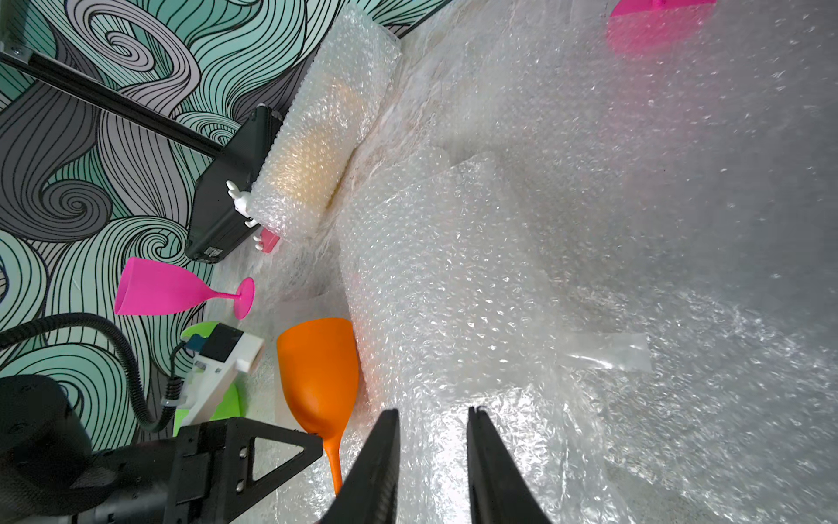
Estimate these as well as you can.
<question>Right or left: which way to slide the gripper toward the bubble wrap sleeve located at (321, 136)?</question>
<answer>left</answer>
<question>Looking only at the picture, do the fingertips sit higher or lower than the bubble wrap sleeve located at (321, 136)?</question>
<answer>lower</answer>
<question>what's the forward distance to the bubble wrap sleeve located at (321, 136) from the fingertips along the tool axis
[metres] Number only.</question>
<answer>0.390</answer>
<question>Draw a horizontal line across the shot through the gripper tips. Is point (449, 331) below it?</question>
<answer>no</answer>
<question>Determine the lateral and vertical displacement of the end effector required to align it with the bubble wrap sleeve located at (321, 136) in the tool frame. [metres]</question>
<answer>0.154 left / 0.048 up</answer>
